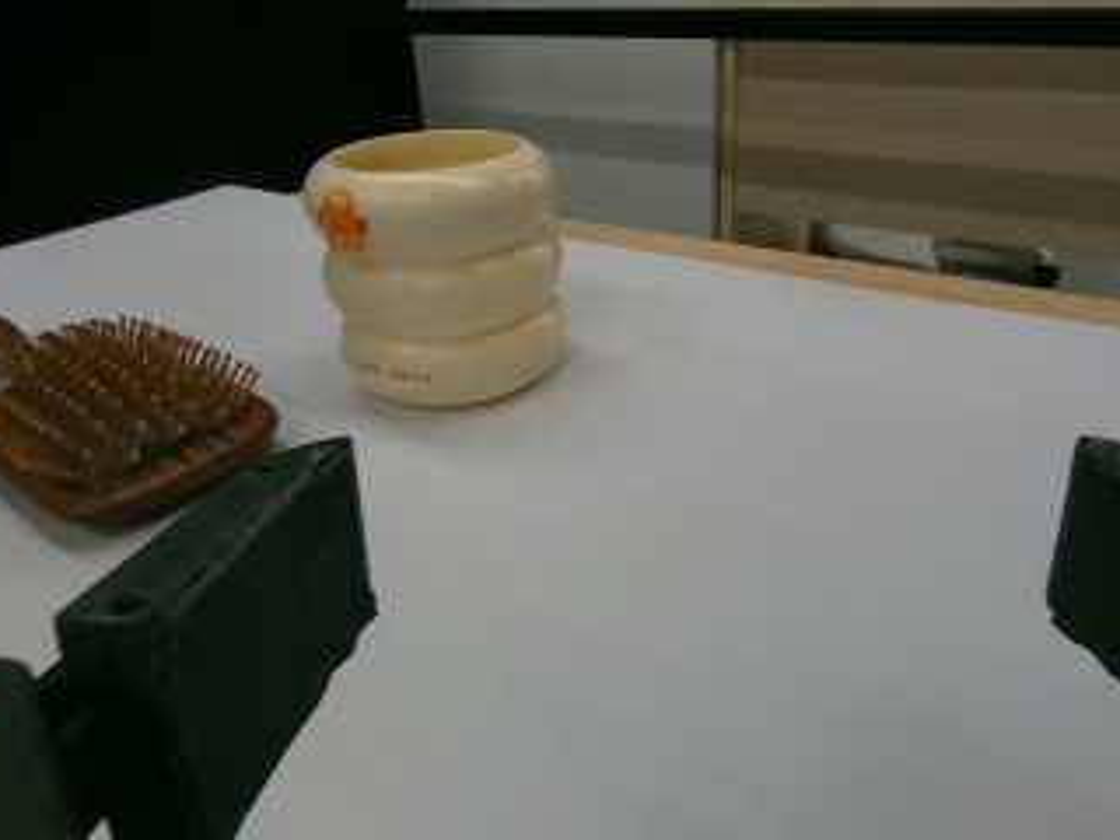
> To grasp the cup, what opening width is needed? Measure in millimeters. A rough figure will do. Use a full sentence.
The physical width of the cup comes out to 98 mm.
> please estimate depth for the cup
Measure in millimeters. A rough figure will do. Use a full sentence.
The z-distance from the camera to the cup is 297 mm.
> Tell me the distance between the camera and the hairbrush. Measure in millimeters. A rough figure will do. Use a full sentence.
The estimated depth of the hairbrush from the camera is 282 mm.
